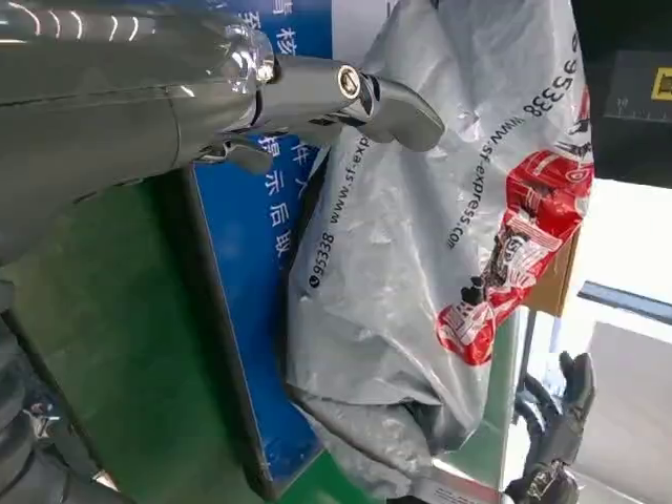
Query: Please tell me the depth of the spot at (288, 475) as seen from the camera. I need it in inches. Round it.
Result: 11
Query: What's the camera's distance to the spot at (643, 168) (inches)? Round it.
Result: 12
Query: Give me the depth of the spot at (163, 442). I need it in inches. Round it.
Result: 9
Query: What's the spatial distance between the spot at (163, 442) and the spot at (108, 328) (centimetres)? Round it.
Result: 8
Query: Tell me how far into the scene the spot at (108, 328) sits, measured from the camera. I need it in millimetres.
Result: 187
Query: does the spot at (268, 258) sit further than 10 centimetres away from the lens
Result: Yes
